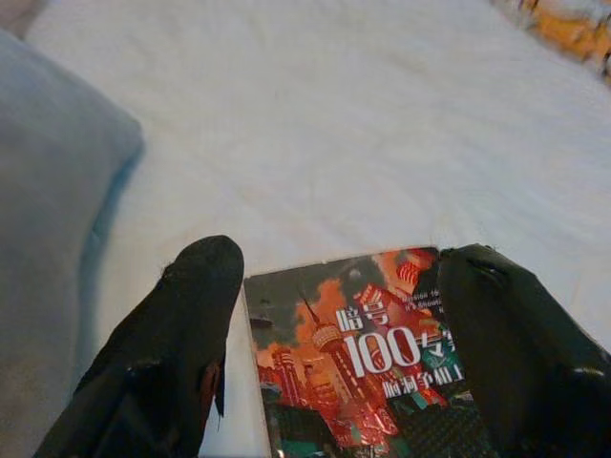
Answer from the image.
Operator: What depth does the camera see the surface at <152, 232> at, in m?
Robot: Approx. 0.288 metres
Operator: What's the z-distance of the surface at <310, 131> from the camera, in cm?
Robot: Approx. 39.1 centimetres
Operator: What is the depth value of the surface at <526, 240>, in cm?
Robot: Approx. 32.6 centimetres
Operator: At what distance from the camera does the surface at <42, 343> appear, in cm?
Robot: Approx. 16.0 centimetres
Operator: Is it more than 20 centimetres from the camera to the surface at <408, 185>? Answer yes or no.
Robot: Yes
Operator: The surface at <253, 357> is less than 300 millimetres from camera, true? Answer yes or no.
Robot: Yes
